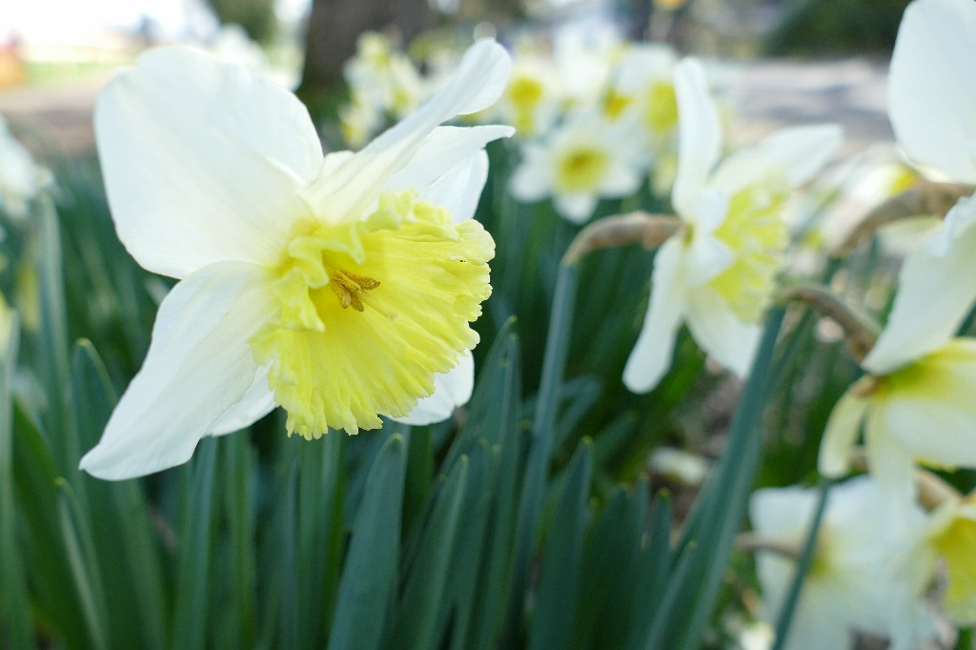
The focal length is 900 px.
The segment joining the dry brown stem sheath at pixel (623, 233) and the spot at pixel (620, 523) has a length of 70 millimetres.
The distance of the flower center at pixel (372, 314) from the white daffodil petal at pixel (202, 160) is about 41 millimetres.
Out of the dry brown stem sheath at pixel (623, 233) and the white daffodil petal at pixel (202, 160), closest to the camera is the white daffodil petal.
